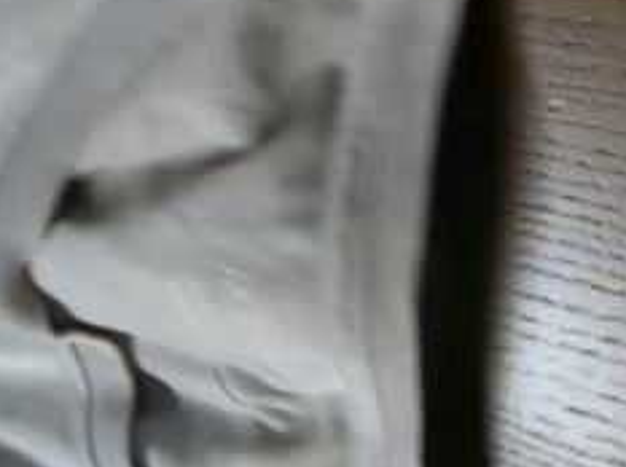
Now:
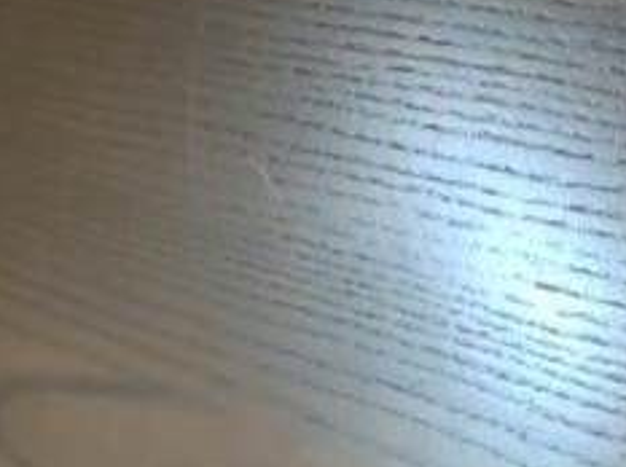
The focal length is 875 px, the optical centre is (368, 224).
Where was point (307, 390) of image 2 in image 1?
out of view
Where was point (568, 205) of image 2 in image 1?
[601, 336]
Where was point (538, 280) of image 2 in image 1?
[570, 404]
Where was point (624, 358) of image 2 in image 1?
out of view
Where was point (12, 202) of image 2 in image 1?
hidden
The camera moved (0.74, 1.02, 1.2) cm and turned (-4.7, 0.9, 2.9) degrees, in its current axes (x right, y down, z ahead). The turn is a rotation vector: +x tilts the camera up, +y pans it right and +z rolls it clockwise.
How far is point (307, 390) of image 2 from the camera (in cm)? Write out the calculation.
Match in image 1: out of view, so can't triangulate
Depth by eye ≈ 23.7 cm
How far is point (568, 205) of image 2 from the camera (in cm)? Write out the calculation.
Match in image 1: (601, 336)
Lens distortion: small
Without the rotation = (601, 336) rotated by (4.7, -0.9, -2.9) degrees = (588, 252)
Shift in y = 252 - 205 = 47 px
Pixels from centre = 252 - 224 = 28 px
Depth = (focal length * move down - pixels from centre * move ahead) / shift = (875 * 1.02 - 28 * 1.2) / 47 = (892.5 - 33.6) / 47 = 858.9 / 47 = 18.3 cm
